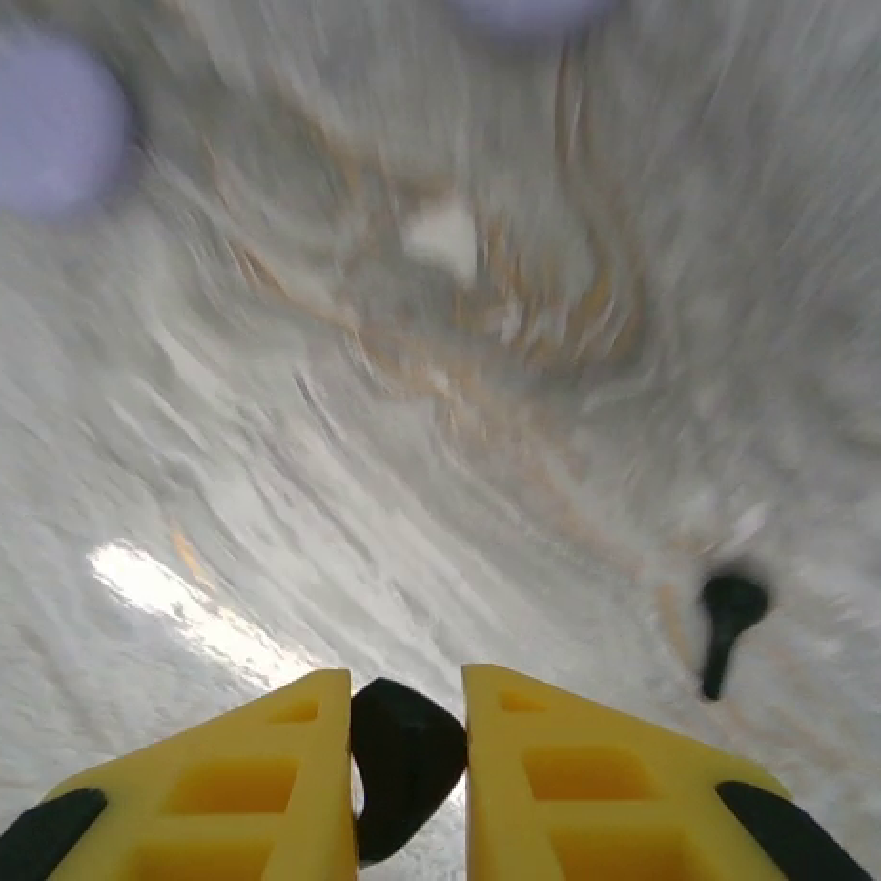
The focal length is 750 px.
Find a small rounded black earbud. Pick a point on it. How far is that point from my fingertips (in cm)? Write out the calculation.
Where the fingertips would meet: pixel (409, 706), depth ≈ 9.3 cm
Small rounded black earbud: pixel (403, 763), depth ≈ 8.9 cm
Ahead = object depth − fingertip depth = 8.9 − 9.3 = -0.4 cm
Right of the fingertips ≈ -0.1 cm
Down from the fingertips ≈ 0.5 cm
Total distance = √(ahead² + right² + down²) = √((-0.4)² + (-0.1)² + 0.5²) = 0.6 cm
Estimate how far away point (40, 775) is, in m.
0.22
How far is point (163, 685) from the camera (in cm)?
21.4
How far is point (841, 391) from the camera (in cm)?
18.0
